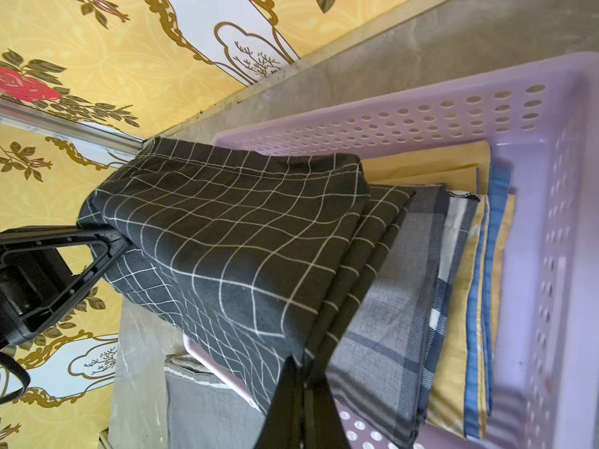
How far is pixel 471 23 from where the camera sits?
0.239 m

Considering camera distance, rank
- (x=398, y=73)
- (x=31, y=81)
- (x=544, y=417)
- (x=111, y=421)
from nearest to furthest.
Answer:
(x=544, y=417)
(x=398, y=73)
(x=31, y=81)
(x=111, y=421)

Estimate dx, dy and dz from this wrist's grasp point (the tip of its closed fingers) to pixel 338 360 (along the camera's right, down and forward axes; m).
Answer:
(0.037, 0.067, 0.141)

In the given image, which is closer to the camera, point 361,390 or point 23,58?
point 361,390

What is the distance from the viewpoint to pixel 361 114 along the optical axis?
20.6cm

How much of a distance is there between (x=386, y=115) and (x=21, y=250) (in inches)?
10.73

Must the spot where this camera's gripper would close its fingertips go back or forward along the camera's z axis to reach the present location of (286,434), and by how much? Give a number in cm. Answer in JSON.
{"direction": "back", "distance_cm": 3.5}

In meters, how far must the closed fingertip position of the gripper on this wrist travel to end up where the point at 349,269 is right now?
0.040

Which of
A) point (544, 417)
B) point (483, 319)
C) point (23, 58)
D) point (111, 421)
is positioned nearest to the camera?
point (544, 417)

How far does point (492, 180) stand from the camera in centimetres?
20.2

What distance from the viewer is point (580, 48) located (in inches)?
7.49

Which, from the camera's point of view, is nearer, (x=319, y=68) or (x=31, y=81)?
(x=319, y=68)

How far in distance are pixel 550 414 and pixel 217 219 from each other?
0.633 ft

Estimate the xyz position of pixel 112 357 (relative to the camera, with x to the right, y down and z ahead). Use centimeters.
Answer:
(-51.5, 34.0, 68.4)

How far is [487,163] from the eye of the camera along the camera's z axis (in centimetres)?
20.4

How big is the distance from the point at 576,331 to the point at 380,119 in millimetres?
166

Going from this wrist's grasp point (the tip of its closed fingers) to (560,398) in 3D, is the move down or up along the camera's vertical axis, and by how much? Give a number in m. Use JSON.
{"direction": "down", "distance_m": 0.026}

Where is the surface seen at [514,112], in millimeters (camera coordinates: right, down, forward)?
(140, -68, 166)

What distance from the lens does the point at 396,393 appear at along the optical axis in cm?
19.8

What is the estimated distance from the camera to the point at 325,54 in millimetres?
349

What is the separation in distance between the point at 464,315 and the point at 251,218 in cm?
17.3

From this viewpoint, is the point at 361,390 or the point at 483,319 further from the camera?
the point at 361,390

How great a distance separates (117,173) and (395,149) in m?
0.250

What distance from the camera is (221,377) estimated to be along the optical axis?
26.8 cm

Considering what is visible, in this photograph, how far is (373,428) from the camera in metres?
0.214

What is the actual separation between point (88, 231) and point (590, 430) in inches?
11.99

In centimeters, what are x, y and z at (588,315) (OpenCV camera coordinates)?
(13.5, 4.0, 11.8)
